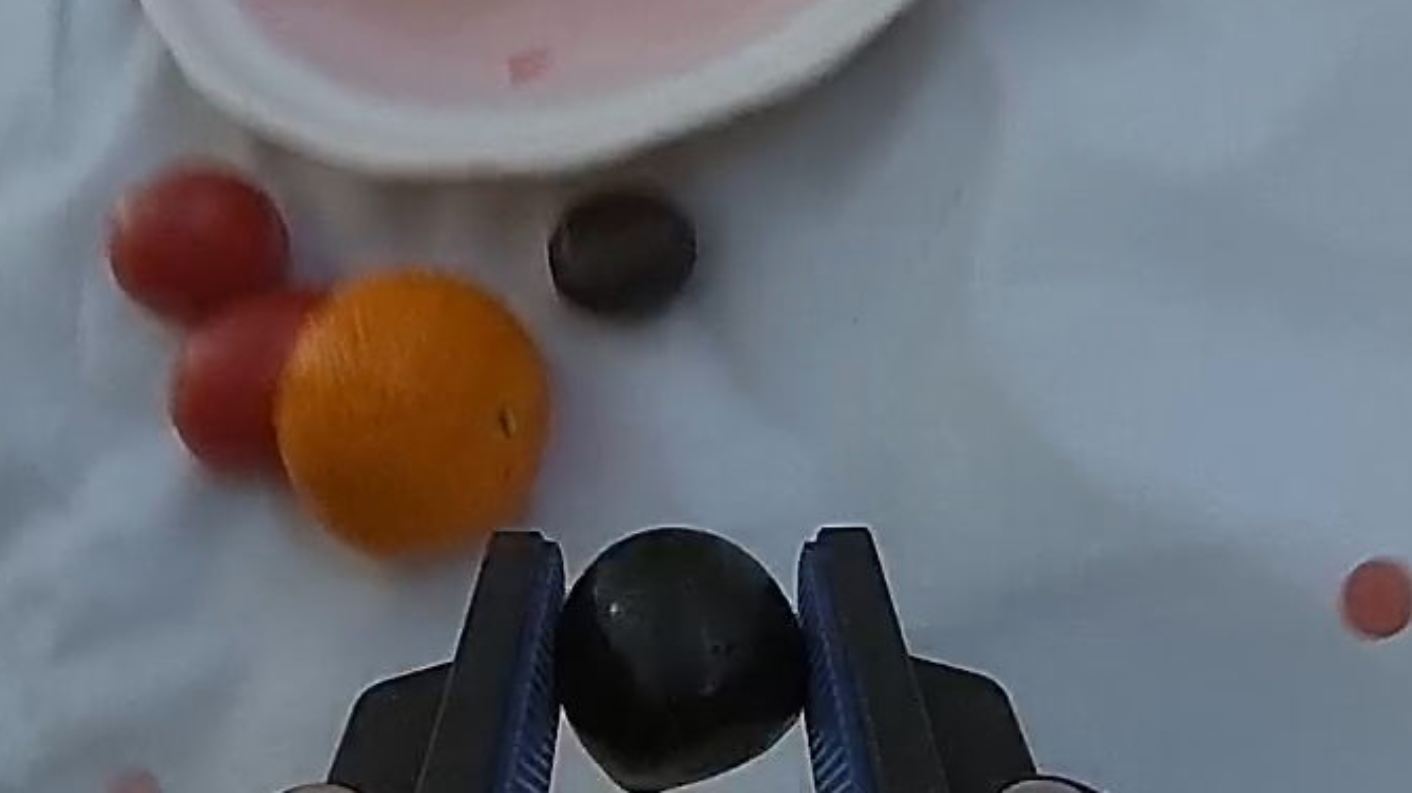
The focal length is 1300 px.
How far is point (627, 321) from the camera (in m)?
0.21
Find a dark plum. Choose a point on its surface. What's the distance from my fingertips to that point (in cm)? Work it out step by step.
Where the fingertips would meet: at (692, 602), depth ≈ 12.9 cm
Dark plum: at (682, 661), depth ≈ 11.0 cm
Forward = object depth - fingertip depth = 11.0 - 12.9 = -1.9 cm
Right of the fingertips ≈ -0.1 cm
Down from the fingertips ≈ 0.0 cm
Straight-line distance = sqrt(forward^2 + right^2 + down^2) = sqrt((-1.9)^2 + (-0.1)^2 + 0.0^2) = 1.9 cm
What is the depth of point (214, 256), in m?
0.22
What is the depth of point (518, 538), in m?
0.12
